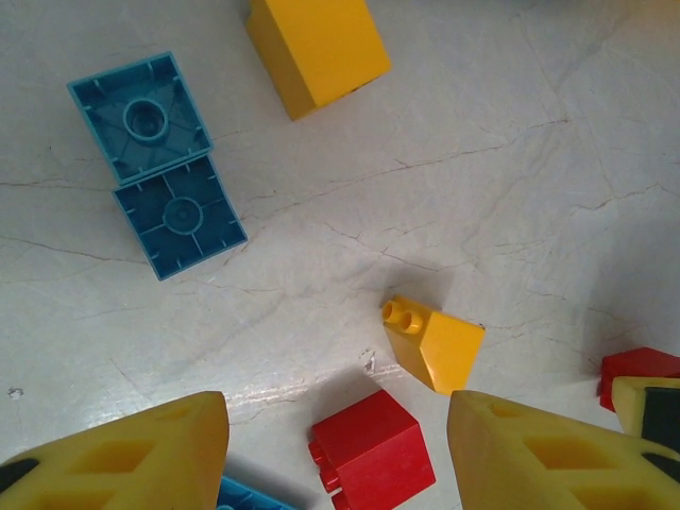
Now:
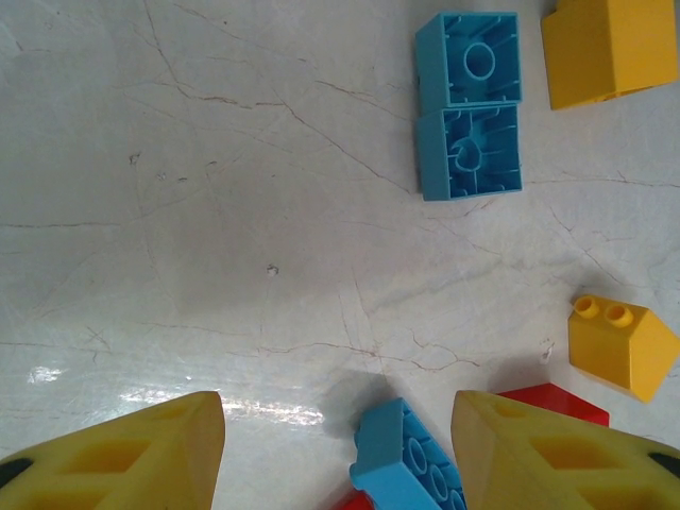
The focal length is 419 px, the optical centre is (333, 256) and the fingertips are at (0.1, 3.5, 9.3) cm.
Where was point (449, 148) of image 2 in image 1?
[147, 222]
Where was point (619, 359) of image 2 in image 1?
[421, 364]
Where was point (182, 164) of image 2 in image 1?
out of view
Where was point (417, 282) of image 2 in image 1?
[192, 347]
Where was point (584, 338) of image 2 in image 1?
[396, 343]
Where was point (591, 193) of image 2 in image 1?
[370, 192]
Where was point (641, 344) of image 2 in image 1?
[434, 347]
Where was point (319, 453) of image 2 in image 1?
out of view
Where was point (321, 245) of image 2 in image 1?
[64, 350]
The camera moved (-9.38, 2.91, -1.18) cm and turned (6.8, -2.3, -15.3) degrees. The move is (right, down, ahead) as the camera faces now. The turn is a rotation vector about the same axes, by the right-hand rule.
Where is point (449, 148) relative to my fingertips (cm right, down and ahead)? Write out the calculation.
In image 1: (147, 222)
Lens distortion: small
With the camera's turn undone = (147, 222) rotated by (-6.8, 2.3, 15.3) degrees = (177, 227)
Parallax in x = 177 − 449 = -272 px
Pixels from centre = 177 − 333 = -156 px
Depth = (focal length × move right − pixels from centre × move ahead) ÷ parallax = (419 × (-9.38) − (-156) × (-1.18)) ÷ (-272) = (-3930.22 − 184.08) ÷ (-272) = -4114.3 ÷ (-272) = 15.1 cm
Right of the camera = (x − centre x) × depth ÷ focal length = (449 − 333) × 15.1 ÷ 419 = 4.2 cm
Down from the camera = (y − centre y) × depth ÷ focal length = (148 − 256) × 15.1 ÷ 419 = -3.9 cm
From the fingertips = (right, down, depth) − fingertips = (4.2, -3.9, 15.1) − (0.1, 3.5, 9.3) = (4.1, -7.4, 5.8) cm
If I closed now, would that point be between the fingertips? no
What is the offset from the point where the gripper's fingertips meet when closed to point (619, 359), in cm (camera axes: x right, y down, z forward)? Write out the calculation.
In image 1: (421, 364)
Lens distortion: small
With the camera's turn undone = (421, 364) rotated by (-6.8, 2.3, 15.3) degrees = (402, 443)
Parallax in x = 402 − 619 = -217 px
Pixels from centre = 402 − 333 = 69 px
Depth = (focal length × move right − pixels from centre × move ahead) ÷ parallax = (419 × (-9.38) − 69 × (-1.18)) ÷ (-217) = (-3930.22 − (-81.42)) ÷ (-217) = -3848.8 ÷ (-217) = 17.7 cm
Right of the camera ≈ 12.3 cm
Down from the camera ≈ 4.4 cm
From the fingertips = (right, down, depth) − fingertips = (12.3, 4.4, 17.7) − (0.1, 3.5, 9.3) = (12.2, 0.9, 8.4) cm
If I closed now, would that point be between the fingertips? no
